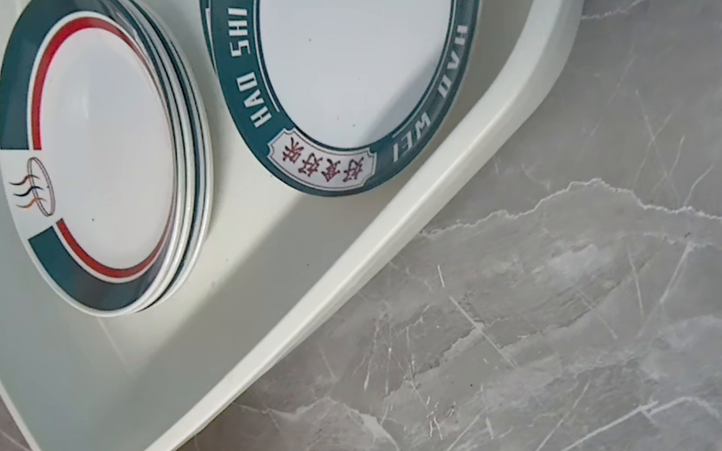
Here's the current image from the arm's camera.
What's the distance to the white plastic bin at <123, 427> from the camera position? 45.2 cm
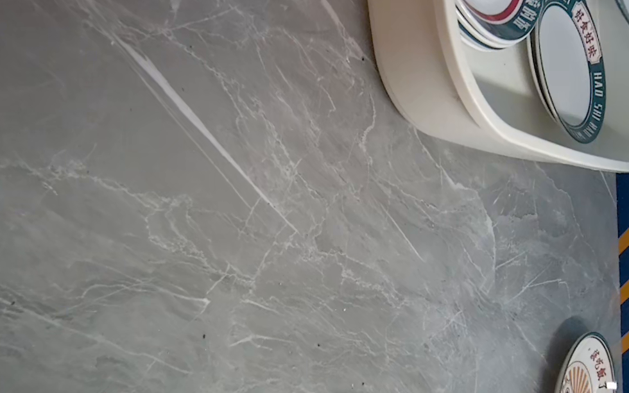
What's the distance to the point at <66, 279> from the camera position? 20.9 cm
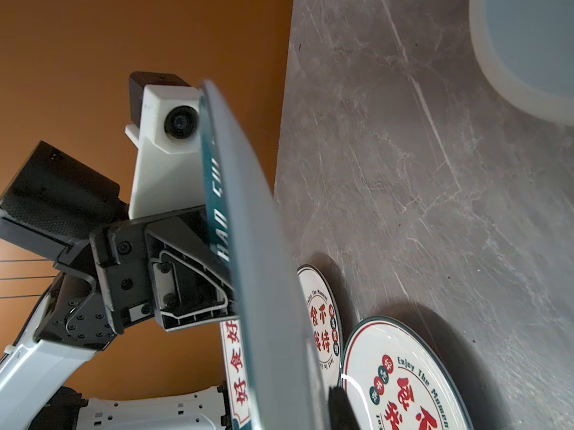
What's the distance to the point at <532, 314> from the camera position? 20.9 cm
